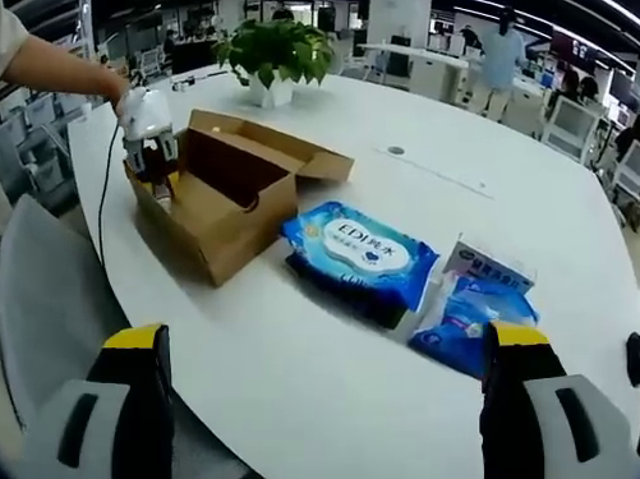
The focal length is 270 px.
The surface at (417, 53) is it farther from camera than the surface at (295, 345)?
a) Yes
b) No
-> a) Yes
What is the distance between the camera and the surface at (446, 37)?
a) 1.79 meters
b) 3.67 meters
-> b) 3.67 meters
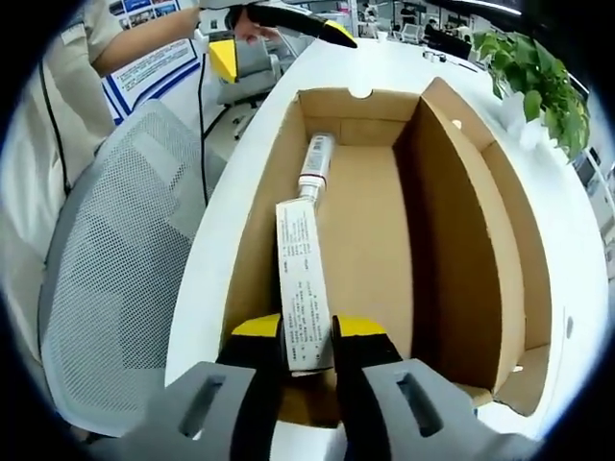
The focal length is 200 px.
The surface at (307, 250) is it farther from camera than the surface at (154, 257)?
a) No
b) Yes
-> a) No
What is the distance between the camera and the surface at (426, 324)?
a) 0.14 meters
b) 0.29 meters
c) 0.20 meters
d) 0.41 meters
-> a) 0.14 meters
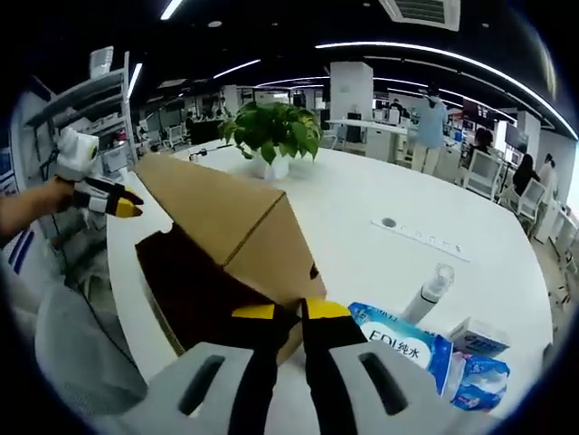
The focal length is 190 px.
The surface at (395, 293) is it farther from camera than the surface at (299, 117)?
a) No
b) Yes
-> a) No
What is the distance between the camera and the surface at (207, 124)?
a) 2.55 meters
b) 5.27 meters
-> a) 2.55 meters
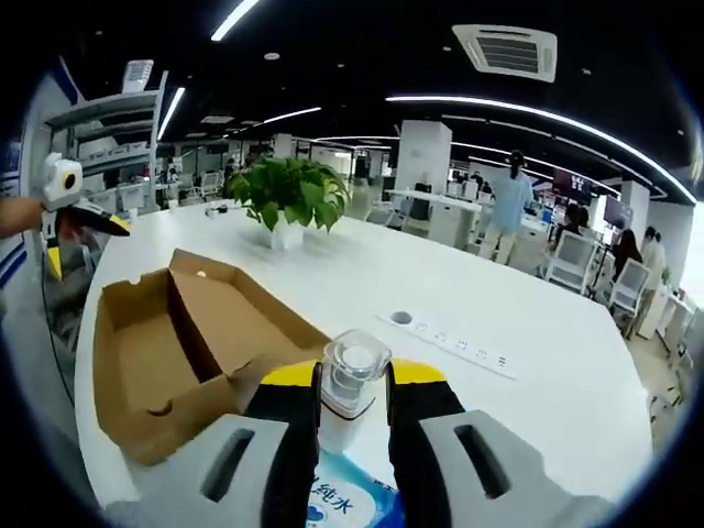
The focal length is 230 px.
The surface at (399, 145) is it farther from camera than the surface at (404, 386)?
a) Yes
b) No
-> a) Yes
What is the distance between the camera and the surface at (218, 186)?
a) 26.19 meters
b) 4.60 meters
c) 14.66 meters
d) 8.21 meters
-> b) 4.60 meters
